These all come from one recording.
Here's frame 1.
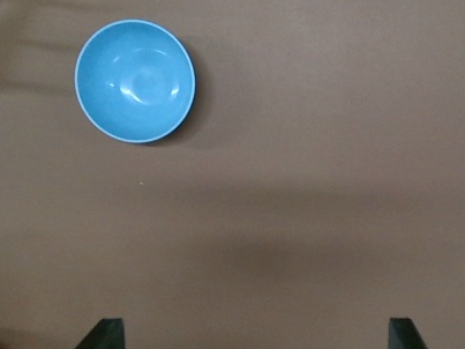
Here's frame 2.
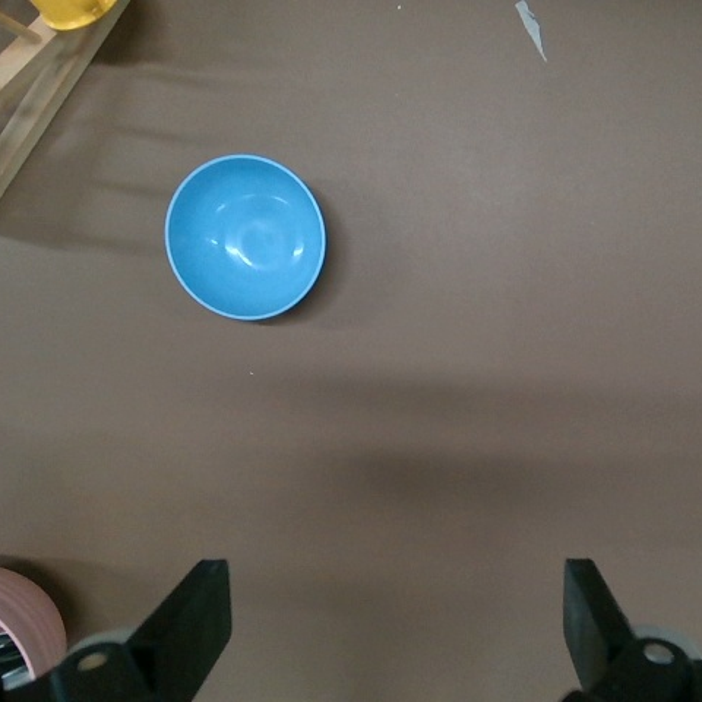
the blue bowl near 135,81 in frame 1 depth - 53.0 centimeters
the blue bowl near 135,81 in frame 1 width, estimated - 13.3 centimeters
